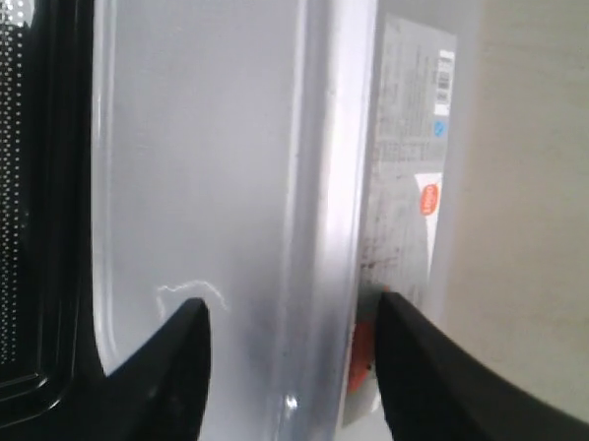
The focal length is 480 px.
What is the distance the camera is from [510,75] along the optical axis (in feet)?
0.42

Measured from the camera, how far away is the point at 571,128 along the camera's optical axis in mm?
119

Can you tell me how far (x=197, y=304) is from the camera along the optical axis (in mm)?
110

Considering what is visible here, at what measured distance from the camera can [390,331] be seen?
104mm

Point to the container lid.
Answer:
[206,162]

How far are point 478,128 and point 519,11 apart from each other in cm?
3.1

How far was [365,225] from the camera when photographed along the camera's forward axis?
0.10m

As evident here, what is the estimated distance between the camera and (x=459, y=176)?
140mm

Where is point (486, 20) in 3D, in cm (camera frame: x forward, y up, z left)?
(13.1, 5.5, -5.2)

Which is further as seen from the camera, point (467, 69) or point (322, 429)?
point (467, 69)

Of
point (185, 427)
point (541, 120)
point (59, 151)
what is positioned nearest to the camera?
point (185, 427)

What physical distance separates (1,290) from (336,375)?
196 millimetres

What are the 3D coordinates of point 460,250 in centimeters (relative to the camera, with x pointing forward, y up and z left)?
(14.3, -0.9, -4.8)

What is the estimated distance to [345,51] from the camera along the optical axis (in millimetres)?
91

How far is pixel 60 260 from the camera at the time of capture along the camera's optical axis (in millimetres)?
241

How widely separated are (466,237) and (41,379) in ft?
0.76

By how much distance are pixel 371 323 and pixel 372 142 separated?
0.04 m

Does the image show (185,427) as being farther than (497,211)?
No
